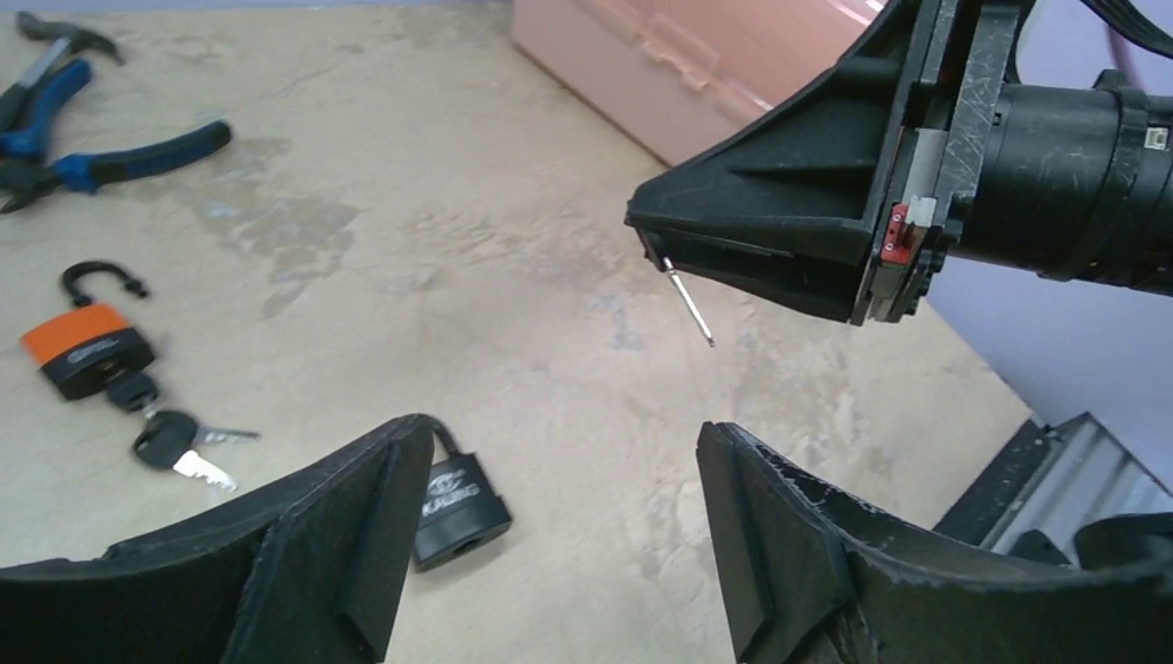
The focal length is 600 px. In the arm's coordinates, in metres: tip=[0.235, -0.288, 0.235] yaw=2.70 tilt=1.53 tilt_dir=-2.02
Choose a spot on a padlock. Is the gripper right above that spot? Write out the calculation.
Padlock: pixel (87, 346)
Going straight down, the gripper lands at: (450, 637)
Gap right in the image: about -0.211 m
Gap up in the image: about 0.117 m
Image right, in the arm's axes = (cos(yaw), sin(yaw)) = (cos(2.70), sin(2.70)) = (-0.904, 0.427)
Image up, in the arm's axes = (-sin(yaw), cos(yaw)) = (-0.427, -0.904)
Move = gap right * image right + gap up * image up = -0.211 * (-0.904, 0.427) + 0.117 * (-0.427, -0.904) = (0.141, -0.196) m
Goal = tip + move = (0.235, -0.288) + (0.141, -0.196) = (0.376, -0.484) m
Distance to move = sqrt(0.141^2 + (-0.196)^2) = 0.241 m
Lined up (within 0.02 m)? 0.241 >= 0.02, so no
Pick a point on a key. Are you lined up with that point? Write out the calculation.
Key: pixel (165, 441)
Going straight down, the gripper lands at: (450, 637)
Gap right in the image: about -0.163 m
Gap up in the image: about 0.078 m
Image right, in the arm's axes = (cos(yaw), sin(yaw)) = (cos(2.70), sin(2.70)) = (-0.904, 0.427)
Image up, in the arm's axes = (-sin(yaw), cos(yaw)) = (-0.427, -0.904)
Move = gap right * image right + gap up * image up = -0.163 * (-0.904, 0.427) + 0.078 * (-0.427, -0.904) = (0.114, -0.140) m
Goal = tip + move = (0.235, -0.288) + (0.114, -0.140) = (0.349, -0.428) m
Distance to move = sqrt(0.114^2 + (-0.140)^2) = 0.181 m
Lined up (within 0.02 m)? 0.181 >= 0.02, so no
